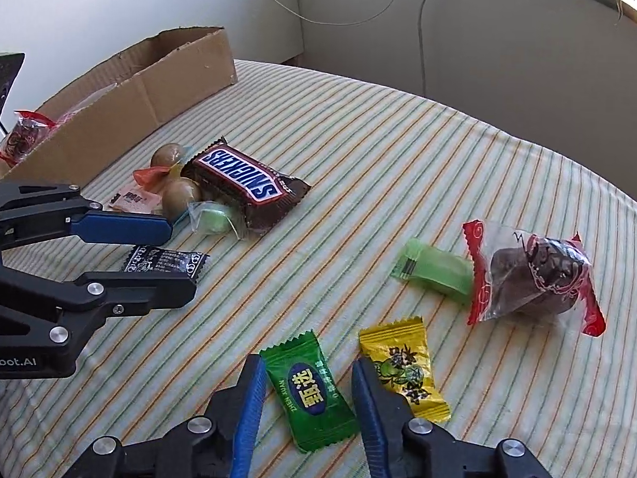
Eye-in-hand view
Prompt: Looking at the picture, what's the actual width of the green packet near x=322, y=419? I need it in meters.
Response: 0.021 m

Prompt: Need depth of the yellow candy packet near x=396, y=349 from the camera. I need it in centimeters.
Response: 12.2 cm

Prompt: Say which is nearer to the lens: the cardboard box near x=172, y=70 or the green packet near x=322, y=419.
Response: The green packet

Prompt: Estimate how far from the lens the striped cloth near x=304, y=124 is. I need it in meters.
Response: 0.214 m

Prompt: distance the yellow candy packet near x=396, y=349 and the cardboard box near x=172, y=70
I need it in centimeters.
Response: 27.1 cm

